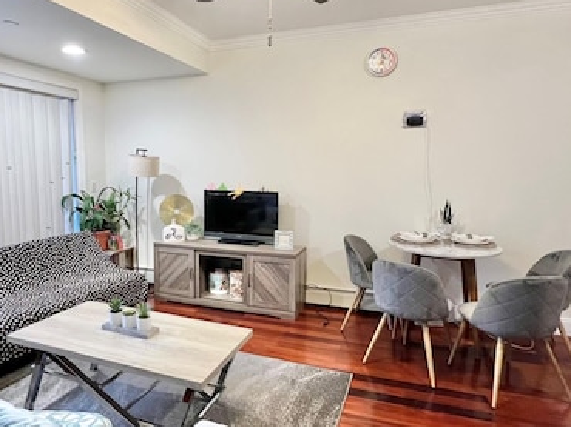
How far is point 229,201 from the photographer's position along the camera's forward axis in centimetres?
393

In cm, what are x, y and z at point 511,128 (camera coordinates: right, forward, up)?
(181, 338, 70)

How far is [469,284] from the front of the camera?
3226mm

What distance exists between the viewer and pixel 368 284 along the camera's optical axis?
3.20 meters

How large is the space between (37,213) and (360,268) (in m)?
3.18

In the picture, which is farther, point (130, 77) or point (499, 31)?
point (130, 77)

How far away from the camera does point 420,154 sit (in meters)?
3.57

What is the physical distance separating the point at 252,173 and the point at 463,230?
2008 millimetres

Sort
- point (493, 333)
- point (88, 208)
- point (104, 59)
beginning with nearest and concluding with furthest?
point (493, 333) < point (104, 59) < point (88, 208)

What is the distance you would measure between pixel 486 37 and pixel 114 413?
149 inches

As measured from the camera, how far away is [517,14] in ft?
10.7

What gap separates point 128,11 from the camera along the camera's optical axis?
2818mm

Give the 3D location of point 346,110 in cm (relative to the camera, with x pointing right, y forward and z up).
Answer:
(54, 371, 96)

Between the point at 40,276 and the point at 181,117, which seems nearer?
the point at 40,276

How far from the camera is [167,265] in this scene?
389 centimetres

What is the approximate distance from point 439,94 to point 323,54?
109 cm

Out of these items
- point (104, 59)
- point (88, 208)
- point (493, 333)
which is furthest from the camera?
point (88, 208)

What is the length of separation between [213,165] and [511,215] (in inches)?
109

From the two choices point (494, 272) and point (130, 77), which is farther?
point (130, 77)

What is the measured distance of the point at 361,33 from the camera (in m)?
3.59

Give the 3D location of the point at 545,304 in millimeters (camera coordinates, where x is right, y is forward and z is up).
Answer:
(1422, 2346, -499)

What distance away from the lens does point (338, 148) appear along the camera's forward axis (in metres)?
3.77

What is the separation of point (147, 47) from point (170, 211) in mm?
1779
